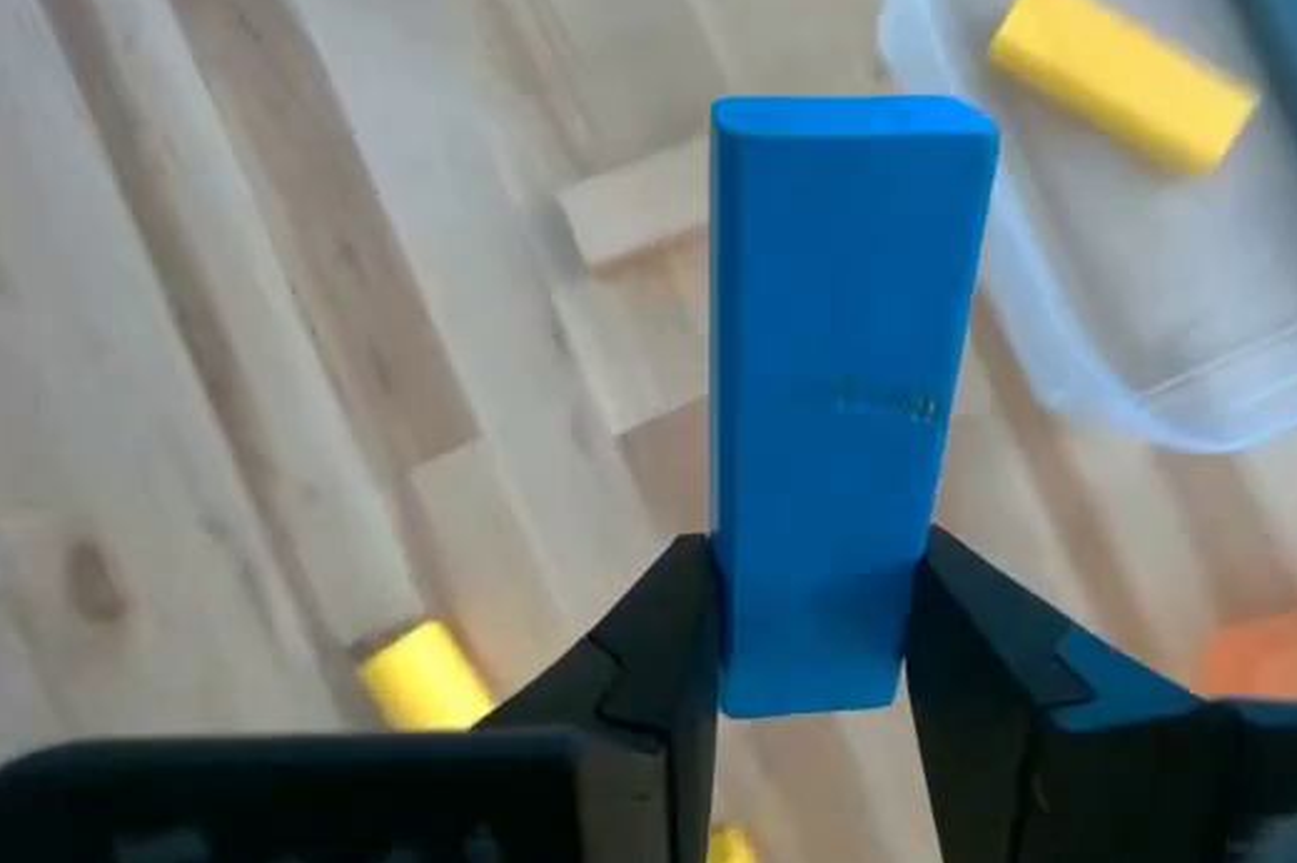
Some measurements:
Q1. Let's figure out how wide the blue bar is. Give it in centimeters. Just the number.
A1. 2.5

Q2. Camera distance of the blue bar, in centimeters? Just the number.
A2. 8.1

